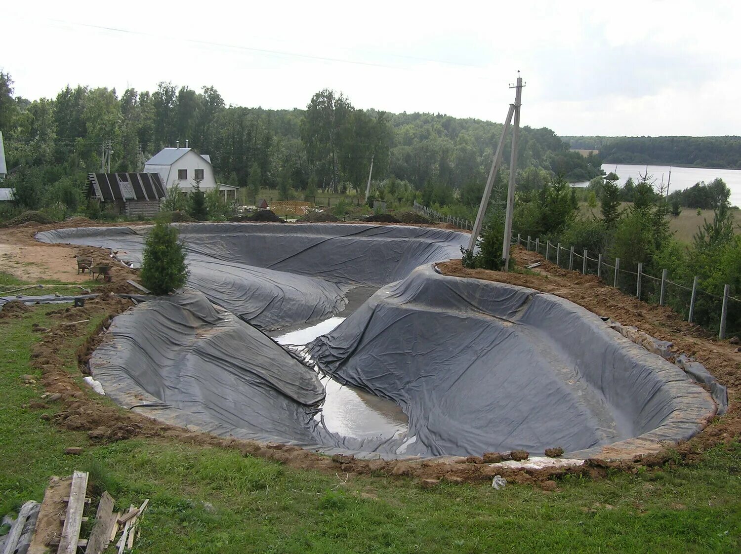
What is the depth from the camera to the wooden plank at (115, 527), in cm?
562.1
